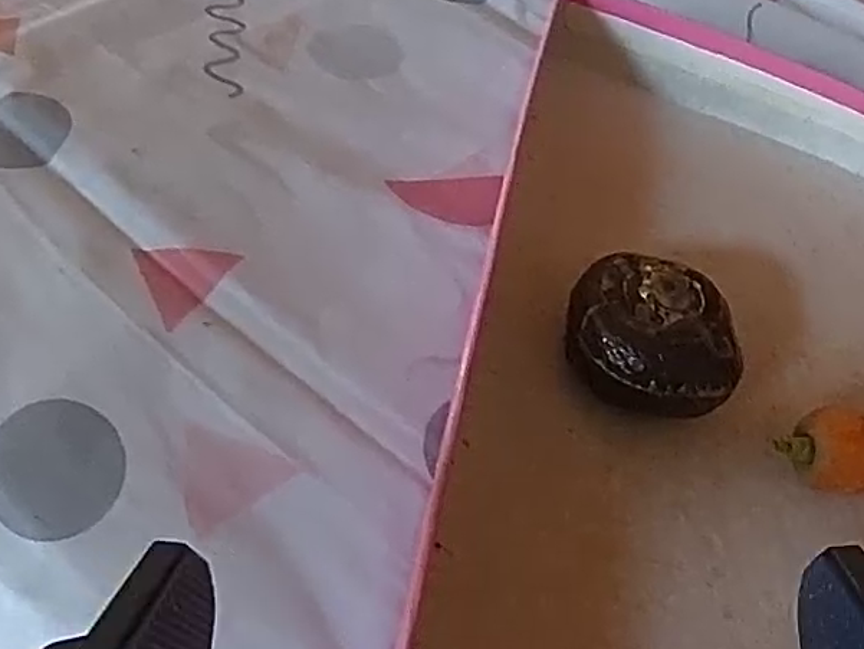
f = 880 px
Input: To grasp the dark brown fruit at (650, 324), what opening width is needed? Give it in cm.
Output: 4.1 centimetres.
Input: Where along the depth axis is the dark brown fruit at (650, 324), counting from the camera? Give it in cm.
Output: 19.4 centimetres.
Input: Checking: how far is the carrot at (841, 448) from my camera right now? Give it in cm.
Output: 19.3 centimetres.
